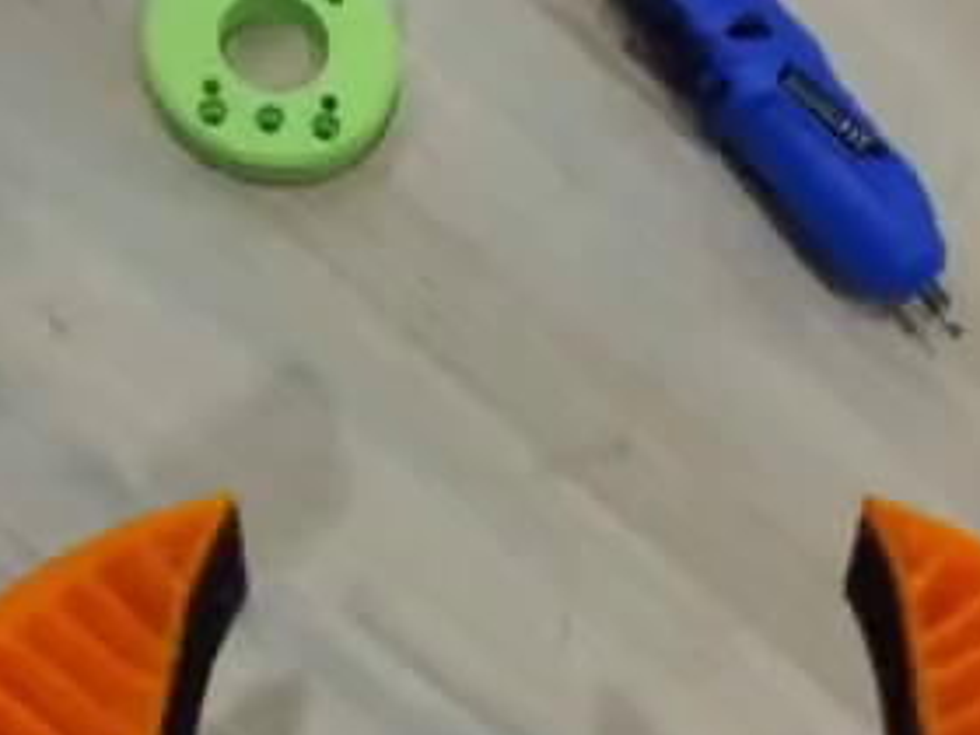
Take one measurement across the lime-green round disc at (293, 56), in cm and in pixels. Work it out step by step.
Physical span ≈ 8.8 cm
Endpoints: (145, 56), (400, 56)
Span in pixels = 400 − 145 = 255 px
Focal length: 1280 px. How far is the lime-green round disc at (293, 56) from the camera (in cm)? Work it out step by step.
Depth = focal length × physical span / span in pixels = 1280 × 8.8 / 255 = 44.2 cm
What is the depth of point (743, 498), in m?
0.480
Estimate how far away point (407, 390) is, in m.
0.456
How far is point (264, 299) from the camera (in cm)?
44.9
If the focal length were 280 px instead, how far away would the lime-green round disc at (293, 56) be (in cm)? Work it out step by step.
Depth = focal length × physical span / span in pixels = 280 × 8.8 / 255 = 9.7 cm
